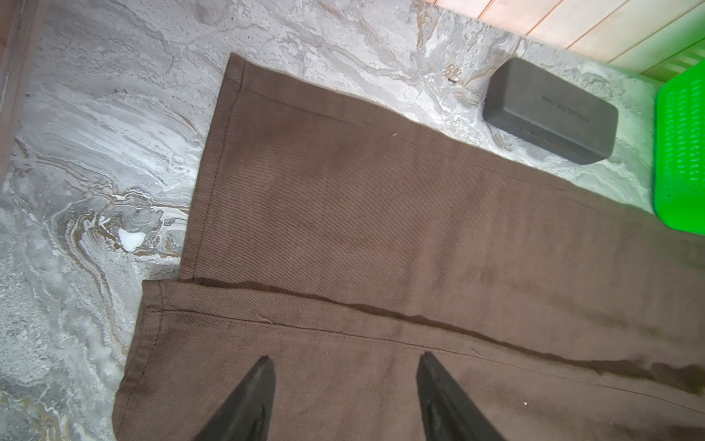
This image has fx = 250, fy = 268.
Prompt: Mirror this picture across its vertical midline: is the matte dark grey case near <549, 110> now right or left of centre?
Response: Left.

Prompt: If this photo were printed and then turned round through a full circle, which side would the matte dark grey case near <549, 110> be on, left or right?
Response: Right.

